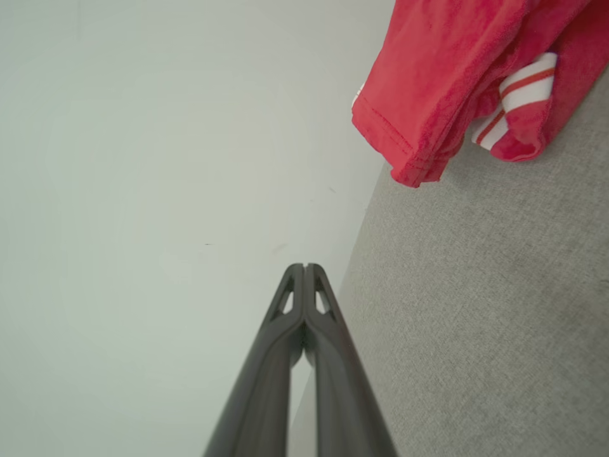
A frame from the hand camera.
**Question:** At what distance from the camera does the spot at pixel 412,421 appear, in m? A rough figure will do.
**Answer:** 0.21 meters.

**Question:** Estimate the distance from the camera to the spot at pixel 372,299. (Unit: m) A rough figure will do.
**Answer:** 0.32 meters.

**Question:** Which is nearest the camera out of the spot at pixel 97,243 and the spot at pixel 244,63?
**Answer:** The spot at pixel 244,63.

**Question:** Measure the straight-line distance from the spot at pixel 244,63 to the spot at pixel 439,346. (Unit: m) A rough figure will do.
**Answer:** 0.51 meters.

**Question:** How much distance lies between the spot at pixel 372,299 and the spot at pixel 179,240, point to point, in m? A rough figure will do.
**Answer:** 0.40 meters.

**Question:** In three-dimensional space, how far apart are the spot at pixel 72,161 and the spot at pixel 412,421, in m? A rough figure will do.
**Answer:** 0.64 meters.

